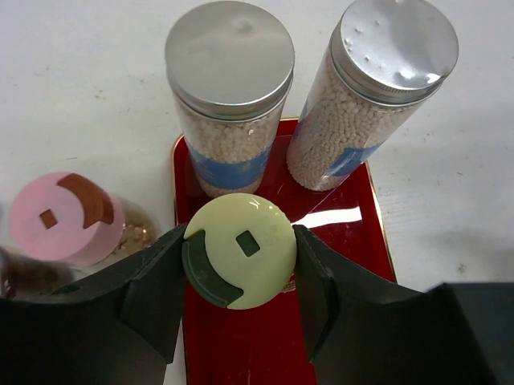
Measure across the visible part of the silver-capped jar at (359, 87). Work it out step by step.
True size ~ 5.5 cm
Endpoints: (325, 52), (397, 126)
Apparent size = sqrt((397 - 325)**2 + (126 - 52)**2) = 103 px
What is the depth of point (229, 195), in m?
0.128
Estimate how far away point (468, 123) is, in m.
0.315
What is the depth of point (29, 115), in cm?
28.4
